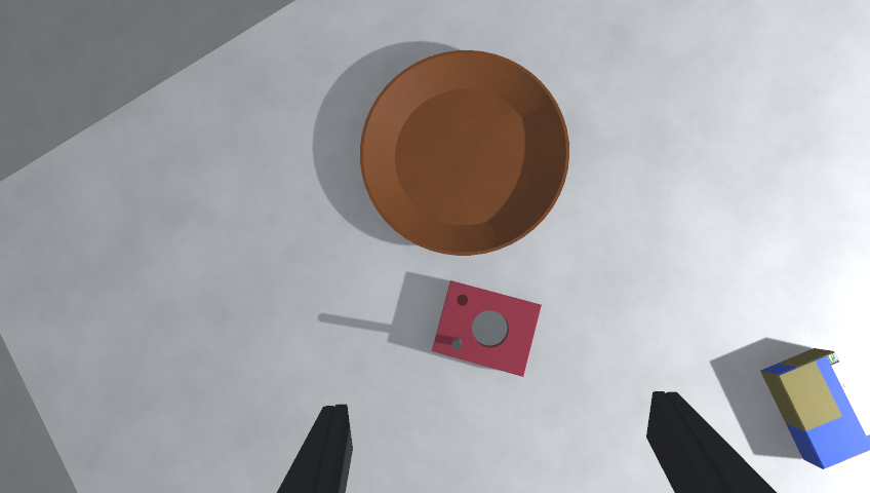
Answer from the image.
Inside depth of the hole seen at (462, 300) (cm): 0.5
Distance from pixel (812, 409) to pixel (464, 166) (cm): 29.6
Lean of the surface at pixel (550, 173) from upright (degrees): 56
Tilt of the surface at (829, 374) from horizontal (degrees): 0
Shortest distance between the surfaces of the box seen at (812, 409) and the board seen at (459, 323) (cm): 16.6
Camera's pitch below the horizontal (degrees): 83
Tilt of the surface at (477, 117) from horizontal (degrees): 0
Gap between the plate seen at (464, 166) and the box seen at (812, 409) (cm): 19.1
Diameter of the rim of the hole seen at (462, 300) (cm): 0.8
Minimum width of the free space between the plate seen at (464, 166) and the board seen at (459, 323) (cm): 1.9
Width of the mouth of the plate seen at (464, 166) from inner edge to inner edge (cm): 15.3
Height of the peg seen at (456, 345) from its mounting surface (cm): 2.9
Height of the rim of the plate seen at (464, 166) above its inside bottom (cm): 1.5
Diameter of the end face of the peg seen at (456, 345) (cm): 0.6
